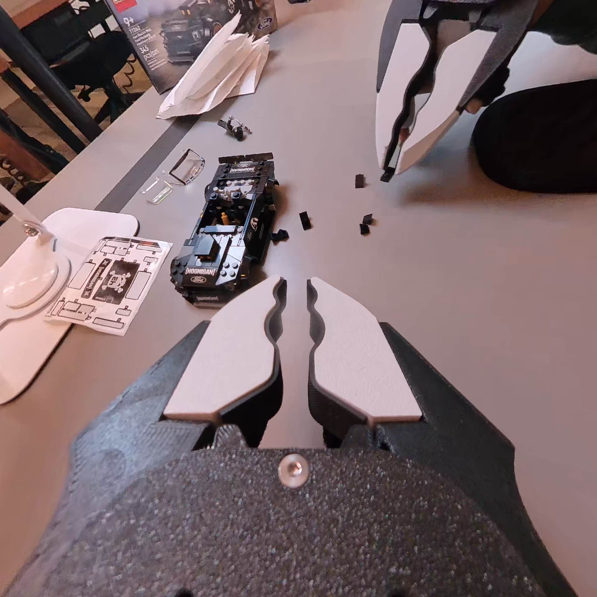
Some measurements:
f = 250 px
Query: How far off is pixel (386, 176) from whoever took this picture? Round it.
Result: 22 centimetres
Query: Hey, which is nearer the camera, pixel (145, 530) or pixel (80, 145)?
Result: pixel (145, 530)
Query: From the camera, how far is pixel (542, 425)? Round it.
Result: 14 centimetres
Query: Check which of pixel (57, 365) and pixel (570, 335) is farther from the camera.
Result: pixel (57, 365)
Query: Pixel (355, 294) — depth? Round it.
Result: 21 centimetres
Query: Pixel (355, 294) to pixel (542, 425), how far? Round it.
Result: 14 centimetres
